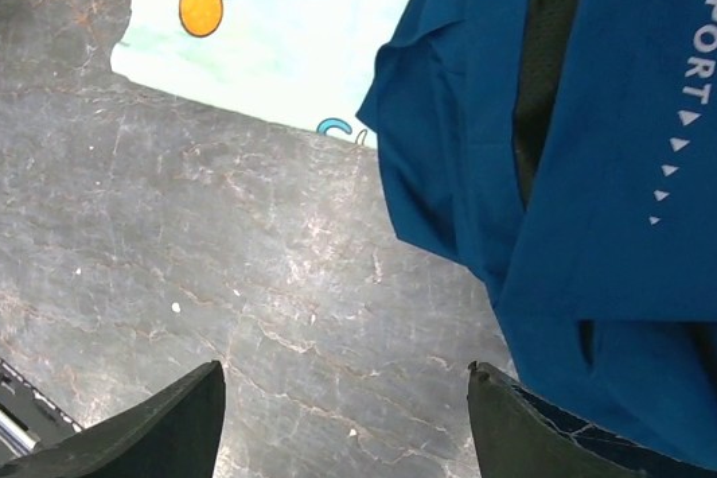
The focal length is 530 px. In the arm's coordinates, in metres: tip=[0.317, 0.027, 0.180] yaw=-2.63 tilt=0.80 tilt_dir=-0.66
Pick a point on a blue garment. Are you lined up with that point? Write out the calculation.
Blue garment: pixel (634, 280)
Spot straight below the gripper: (453, 294)
Offset right in the image ≈ 0.082 m
Offset up in the image ≈ 0.022 m
Image right, in the arm's axes = (cos(yaw), sin(yaw)) = (cos(-2.63), sin(-2.63)) = (-0.872, -0.490)
Image up, in the arm's axes = (-sin(yaw), cos(yaw)) = (0.490, -0.872)
Move = offset right × image right + offset up × image up = 0.082 × (-0.872, -0.490) + 0.022 × (0.490, -0.872) = (-0.061, -0.059) m
Goal = tip + move = (0.317, 0.027) + (-0.061, -0.059) = (0.256, -0.032) m
Length of the move = √((-0.061)² + (-0.059)²) = 0.085 m
Lined up (within 0.02 m)? 0.085 ≥ 0.02, so no
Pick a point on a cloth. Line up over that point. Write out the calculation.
Cloth: pixel (275, 53)
Spot straight below the gripper: (453, 294)
Offset right in the image ≈ -0.110 m
Offset up in the image ≈ 0.142 m
Image right, in the arm's axes = (cos(yaw), sin(yaw)) = (cos(-2.63), sin(-2.63)) = (-0.872, -0.490)
Image up, in the arm's axes = (-sin(yaw), cos(yaw)) = (0.490, -0.872)
Move = offset right × image right + offset up × image up = -0.110 × (-0.872, -0.490) + 0.142 × (0.490, -0.872) = (0.165, -0.070) m
Goal = tip + move = (0.317, 0.027) + (0.165, -0.070) = (0.482, -0.043) m
Length of the move = √(0.165² + (-0.070)²) = 0.179 m
Lined up before moving (within 0.02 m)? 0.179 ≥ 0.02, so no
